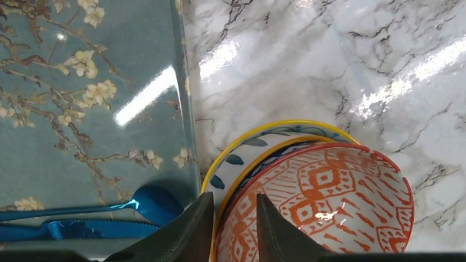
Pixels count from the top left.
Input: lateral offset of the tray at <84, 89> from the gripper fingers? No need to be exact.
Output: Left by 12 centimeters.
Input: How far ahead, along the approach direction, is the blue-and-yellow bowl at <244, 145> from the gripper fingers? No need to be exact.
Output: 4 centimeters.
Input: how much further forward from the jaw tips to the tray at <84, 89>
No need to be exact.
Output: 11 centimeters.
